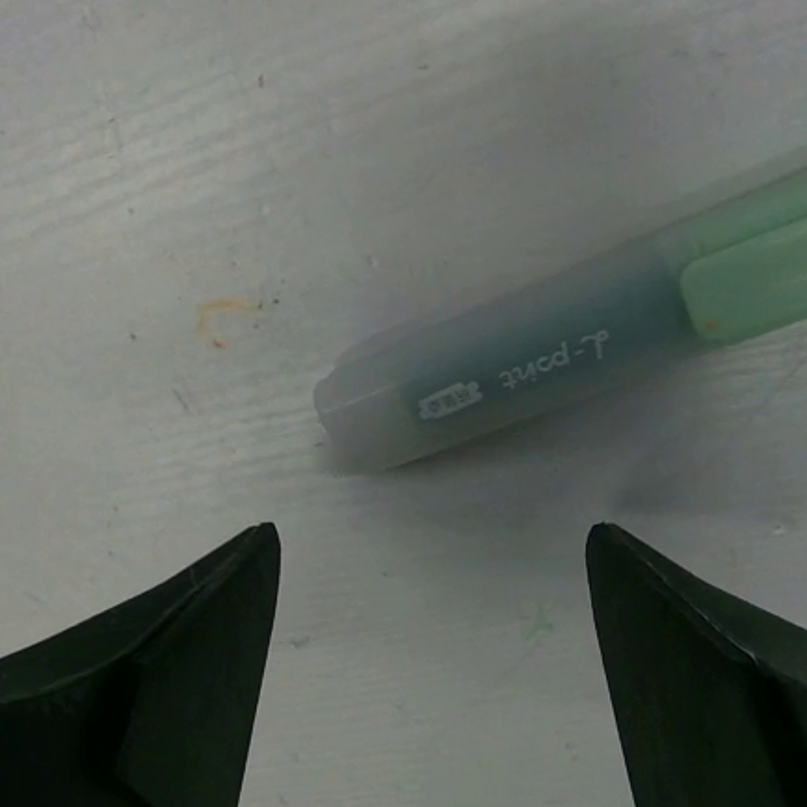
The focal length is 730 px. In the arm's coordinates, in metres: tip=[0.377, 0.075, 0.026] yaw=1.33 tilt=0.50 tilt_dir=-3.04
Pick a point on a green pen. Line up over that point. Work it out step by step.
Green pen: pixel (515, 378)
Spot straight below the gripper: (444, 471)
Gap right in the image ≈ 0.016 m
Gap up in the image ≈ 0.028 m
Image right, in the arm's axes = (cos(yaw), sin(yaw)) = (cos(1.33), sin(1.33)) = (0.238, 0.971)
Image up, in the arm's axes = (-sin(yaw), cos(yaw)) = (-0.971, 0.238)
Move = gap right × image right + gap up × image up = 0.016 × (0.238, 0.971) + 0.028 × (-0.971, 0.238) = (-0.023, 0.022) m
Goal = tip + move = (0.377, 0.075) + (-0.023, 0.022) = (0.354, 0.097) m
Length of the move = √((-0.023)² + 0.022²) = 0.032 m
Lined up before the move (within 0.02 m)? 0.032 ≥ 0.02, so no
